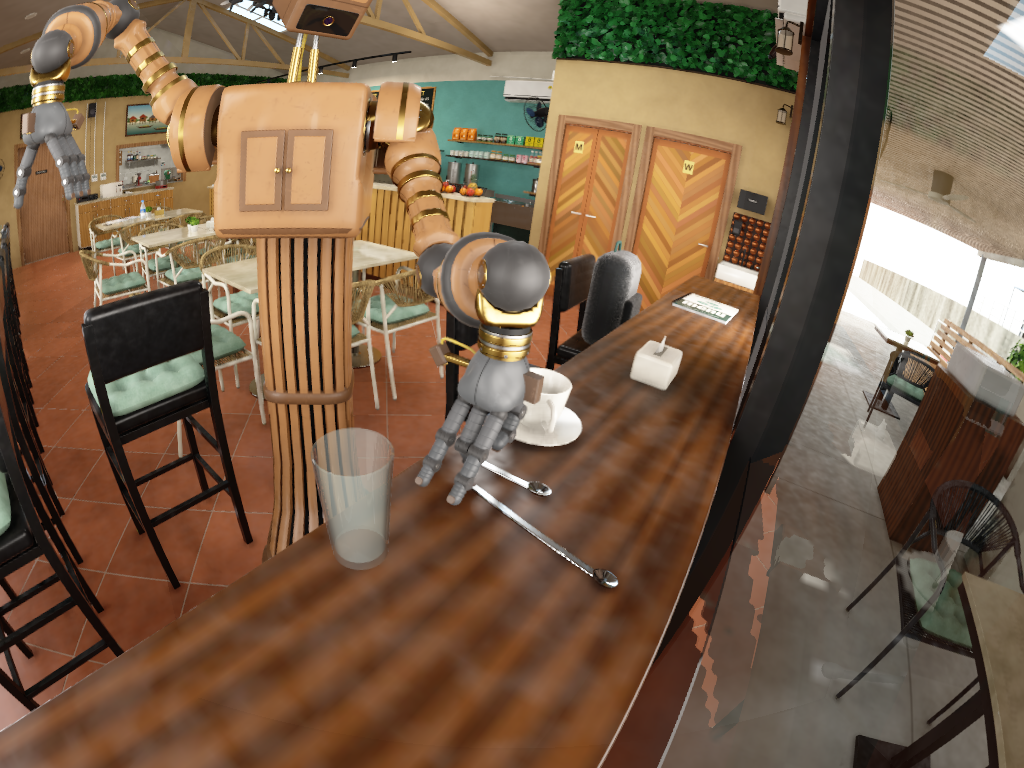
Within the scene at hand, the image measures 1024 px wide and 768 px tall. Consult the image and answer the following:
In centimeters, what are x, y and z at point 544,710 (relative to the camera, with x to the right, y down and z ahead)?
(2.6, 26.2, 30.8)

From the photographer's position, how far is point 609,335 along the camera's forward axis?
3.719 ft

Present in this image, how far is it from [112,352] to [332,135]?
81.0 cm

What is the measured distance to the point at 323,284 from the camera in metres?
1.063

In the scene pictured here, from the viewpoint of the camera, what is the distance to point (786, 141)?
3.341 m

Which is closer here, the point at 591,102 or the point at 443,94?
the point at 591,102

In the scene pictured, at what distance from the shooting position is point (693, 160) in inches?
153.17

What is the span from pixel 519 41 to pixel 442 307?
13.616 feet

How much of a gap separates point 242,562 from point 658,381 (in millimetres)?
1581

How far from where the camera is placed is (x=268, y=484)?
1.869 m

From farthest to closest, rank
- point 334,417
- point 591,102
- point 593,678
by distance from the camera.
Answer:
point 591,102 > point 334,417 > point 593,678

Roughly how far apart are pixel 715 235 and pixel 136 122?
9.483 m

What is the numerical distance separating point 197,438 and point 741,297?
279.2 centimetres

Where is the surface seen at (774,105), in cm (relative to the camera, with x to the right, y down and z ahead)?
(242.4, -257.2, 326.7)

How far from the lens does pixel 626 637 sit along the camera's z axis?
1.251ft

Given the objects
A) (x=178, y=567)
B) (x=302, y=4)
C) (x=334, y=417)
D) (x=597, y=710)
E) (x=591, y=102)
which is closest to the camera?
(x=597, y=710)

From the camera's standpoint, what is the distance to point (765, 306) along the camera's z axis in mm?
2108

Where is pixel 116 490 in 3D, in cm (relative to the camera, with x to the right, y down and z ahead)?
(-183.7, 49.5, 156.4)

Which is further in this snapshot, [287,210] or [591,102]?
[591,102]

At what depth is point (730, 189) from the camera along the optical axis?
377.9cm

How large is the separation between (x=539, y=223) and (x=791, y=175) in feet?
11.170

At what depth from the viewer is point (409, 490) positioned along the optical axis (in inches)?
20.94

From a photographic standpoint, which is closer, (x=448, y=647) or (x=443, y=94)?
(x=448, y=647)
